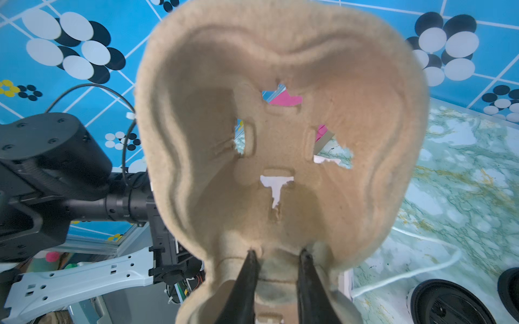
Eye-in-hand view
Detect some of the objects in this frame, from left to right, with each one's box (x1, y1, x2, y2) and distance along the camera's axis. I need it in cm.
1. white cable: [351, 227, 461, 298]; 37.2 cm
2. black round speaker: [407, 279, 495, 324]; 24.3 cm

